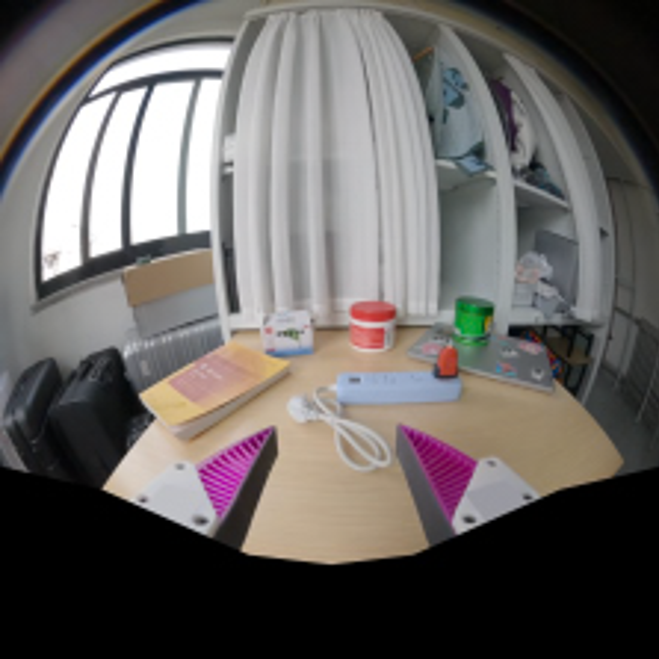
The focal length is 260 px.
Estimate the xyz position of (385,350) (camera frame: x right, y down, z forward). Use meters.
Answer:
(0.115, 0.042, 0.520)

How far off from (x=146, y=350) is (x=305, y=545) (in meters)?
0.740

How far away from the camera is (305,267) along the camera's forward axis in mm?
575

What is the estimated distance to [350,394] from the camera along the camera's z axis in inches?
13.90

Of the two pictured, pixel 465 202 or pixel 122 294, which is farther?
pixel 465 202

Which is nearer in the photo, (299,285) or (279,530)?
(279,530)

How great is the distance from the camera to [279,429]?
315mm

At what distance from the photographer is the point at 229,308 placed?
644 millimetres

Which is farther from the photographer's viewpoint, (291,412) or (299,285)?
(299,285)

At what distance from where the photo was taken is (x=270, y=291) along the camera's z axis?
554mm

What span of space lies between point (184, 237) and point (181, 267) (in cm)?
41.4

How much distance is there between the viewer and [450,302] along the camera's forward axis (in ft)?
2.278

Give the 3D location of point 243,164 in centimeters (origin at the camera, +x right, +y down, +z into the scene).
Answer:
(-19.5, -37.6, 47.4)

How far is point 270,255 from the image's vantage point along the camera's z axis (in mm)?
535

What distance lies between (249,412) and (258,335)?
30.1 centimetres

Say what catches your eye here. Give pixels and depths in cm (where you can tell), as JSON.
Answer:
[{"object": "white dispenser", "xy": [288, 332], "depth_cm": 50.6}, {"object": "light blue power strip", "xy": [394, 385], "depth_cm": 34.9}, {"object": "white cable", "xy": [350, 432]}, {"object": "wooden table", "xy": [326, 503], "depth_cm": 20.7}, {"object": "book", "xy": [214, 385], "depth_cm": 37.0}, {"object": "green cup", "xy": [474, 317], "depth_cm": 47.1}]

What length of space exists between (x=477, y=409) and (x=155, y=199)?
53.45 inches

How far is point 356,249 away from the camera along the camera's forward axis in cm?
57.9
